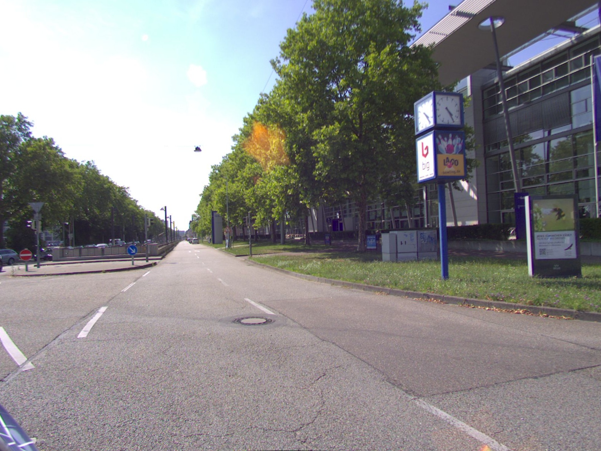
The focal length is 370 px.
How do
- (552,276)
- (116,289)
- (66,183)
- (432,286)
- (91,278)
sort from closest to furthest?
(432,286)
(552,276)
(116,289)
(91,278)
(66,183)

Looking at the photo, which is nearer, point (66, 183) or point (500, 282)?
point (500, 282)

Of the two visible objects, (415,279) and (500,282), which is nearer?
(500,282)

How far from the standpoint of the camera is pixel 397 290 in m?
9.78

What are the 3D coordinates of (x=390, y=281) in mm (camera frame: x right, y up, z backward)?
(2581, -1559, -10765)

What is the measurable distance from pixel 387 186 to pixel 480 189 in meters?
24.9

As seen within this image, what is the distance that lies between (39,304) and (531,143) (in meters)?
40.2

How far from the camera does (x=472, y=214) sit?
41.4m

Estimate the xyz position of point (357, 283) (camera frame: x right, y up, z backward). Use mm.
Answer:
(1721, -1711, -11364)

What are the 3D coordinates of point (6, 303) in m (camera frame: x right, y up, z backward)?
(-7.52, -1.93, -9.43)

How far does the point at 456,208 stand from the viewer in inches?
1725

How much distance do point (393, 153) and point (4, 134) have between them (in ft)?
150

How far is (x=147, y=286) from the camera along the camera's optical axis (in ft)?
42.1

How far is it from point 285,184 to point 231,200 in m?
26.7

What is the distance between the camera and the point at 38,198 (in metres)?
45.7

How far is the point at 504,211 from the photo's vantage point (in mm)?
39253

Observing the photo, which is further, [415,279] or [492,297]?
[415,279]

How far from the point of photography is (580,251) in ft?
36.2

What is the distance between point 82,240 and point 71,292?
7822 centimetres

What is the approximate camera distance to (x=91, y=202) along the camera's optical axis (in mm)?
73634

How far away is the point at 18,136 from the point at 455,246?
50.5 m

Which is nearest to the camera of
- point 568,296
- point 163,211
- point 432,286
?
point 568,296

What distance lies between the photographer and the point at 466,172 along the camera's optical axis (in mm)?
10873
